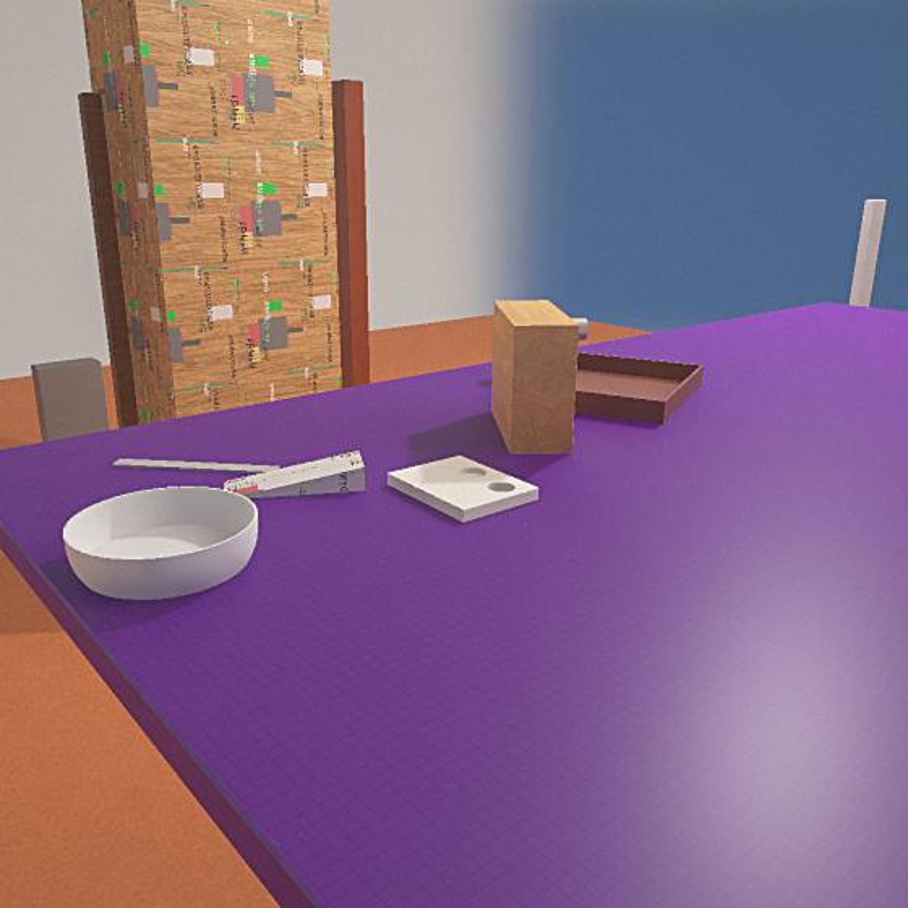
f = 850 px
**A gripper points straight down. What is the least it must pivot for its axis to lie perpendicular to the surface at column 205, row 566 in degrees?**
83

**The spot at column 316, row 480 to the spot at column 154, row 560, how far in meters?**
0.226

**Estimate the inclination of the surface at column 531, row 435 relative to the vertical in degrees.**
0

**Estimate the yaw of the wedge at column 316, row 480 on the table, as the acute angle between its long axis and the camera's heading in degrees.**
78

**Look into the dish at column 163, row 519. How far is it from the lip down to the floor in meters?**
0.031

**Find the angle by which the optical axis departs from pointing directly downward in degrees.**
71

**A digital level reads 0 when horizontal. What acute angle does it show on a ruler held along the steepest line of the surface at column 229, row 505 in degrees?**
85

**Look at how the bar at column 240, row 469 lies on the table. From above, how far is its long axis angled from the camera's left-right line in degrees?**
7

